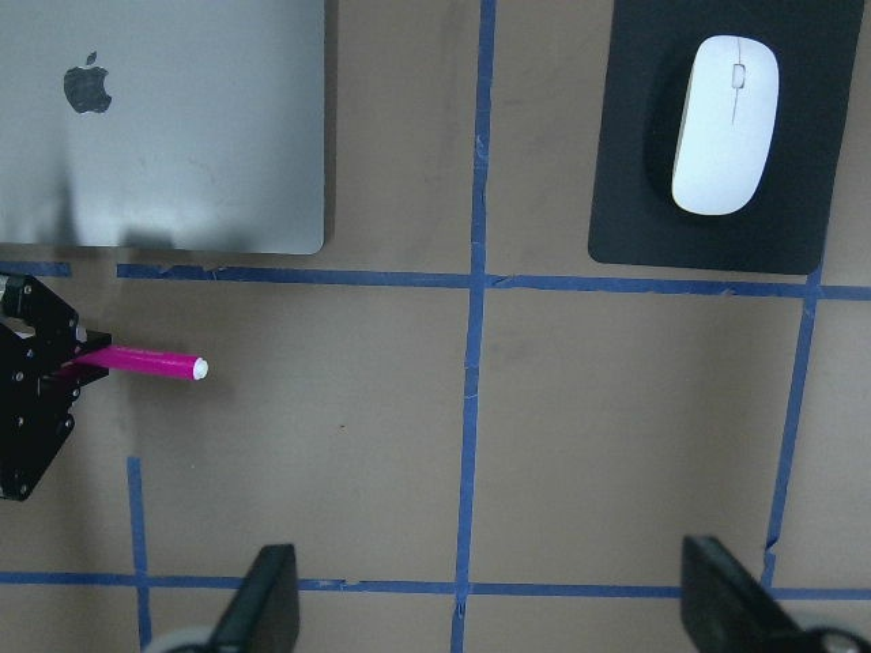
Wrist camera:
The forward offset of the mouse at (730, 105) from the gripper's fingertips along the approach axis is 10.0 inches.
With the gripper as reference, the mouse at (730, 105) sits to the right.
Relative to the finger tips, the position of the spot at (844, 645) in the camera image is lower.
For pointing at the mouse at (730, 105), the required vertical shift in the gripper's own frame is up.
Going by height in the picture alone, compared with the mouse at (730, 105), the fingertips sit lower.
